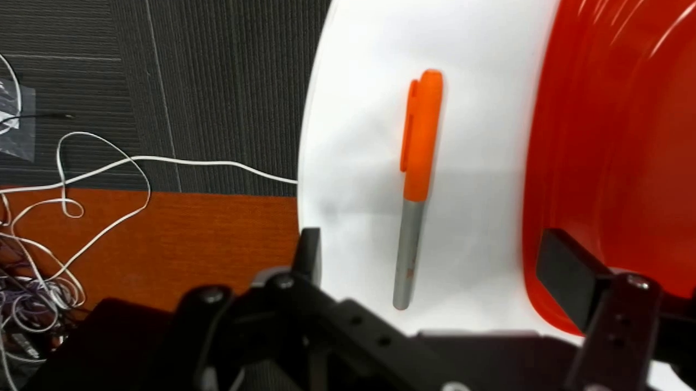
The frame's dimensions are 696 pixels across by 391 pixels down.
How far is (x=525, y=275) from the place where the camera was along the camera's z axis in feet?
0.762

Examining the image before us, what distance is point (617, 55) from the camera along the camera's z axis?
178mm

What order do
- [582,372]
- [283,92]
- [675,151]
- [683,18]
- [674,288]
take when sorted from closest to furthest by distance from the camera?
[582,372] < [683,18] < [675,151] < [674,288] < [283,92]

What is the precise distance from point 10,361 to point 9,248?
0.438 metres

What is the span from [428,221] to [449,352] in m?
0.144

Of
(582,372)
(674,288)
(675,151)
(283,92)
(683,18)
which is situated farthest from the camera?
(283,92)

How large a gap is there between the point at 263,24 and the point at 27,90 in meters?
0.603

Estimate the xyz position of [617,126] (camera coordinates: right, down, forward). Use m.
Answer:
(0.128, -0.033, 0.190)

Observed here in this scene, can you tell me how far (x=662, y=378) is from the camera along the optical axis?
27.3 cm

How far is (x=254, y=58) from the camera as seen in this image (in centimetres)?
88.7

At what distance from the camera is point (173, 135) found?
986 millimetres

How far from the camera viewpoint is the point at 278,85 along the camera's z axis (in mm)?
904

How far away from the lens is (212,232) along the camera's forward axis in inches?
43.75

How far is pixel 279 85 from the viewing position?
2.967 ft

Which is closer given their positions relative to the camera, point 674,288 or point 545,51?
point 545,51

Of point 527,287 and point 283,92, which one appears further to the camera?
point 283,92

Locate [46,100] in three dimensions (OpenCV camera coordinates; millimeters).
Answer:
(-721, -229, 977)

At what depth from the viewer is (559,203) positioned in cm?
21.0

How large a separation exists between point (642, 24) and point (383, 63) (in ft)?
0.368

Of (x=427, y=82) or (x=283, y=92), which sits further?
(x=283, y=92)

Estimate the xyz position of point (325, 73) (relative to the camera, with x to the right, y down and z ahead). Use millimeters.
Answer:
(-11, -60, 198)

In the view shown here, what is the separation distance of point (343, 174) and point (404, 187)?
3.4 centimetres

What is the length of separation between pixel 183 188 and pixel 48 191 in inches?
14.91
